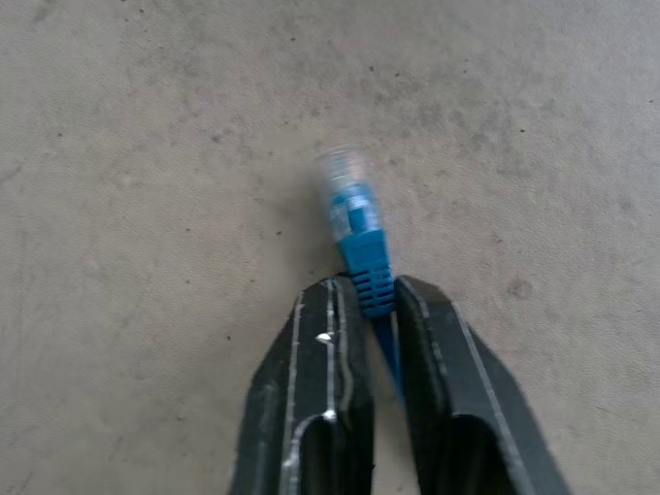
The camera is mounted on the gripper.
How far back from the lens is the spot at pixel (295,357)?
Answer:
I'd estimate 6.6 cm.
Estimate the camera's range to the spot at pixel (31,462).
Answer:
The depth is 9.5 cm.
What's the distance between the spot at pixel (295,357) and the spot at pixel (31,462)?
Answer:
About 7.9 cm, straight-line.
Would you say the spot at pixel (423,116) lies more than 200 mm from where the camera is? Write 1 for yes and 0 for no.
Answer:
0
